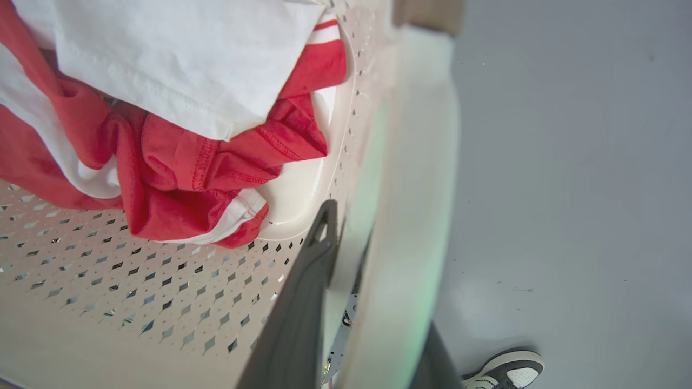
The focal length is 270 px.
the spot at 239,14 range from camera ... 5.6 inches
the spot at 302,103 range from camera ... 7.0 inches
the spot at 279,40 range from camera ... 5.9 inches
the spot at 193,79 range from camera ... 5.7 inches
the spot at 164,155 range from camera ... 6.1 inches
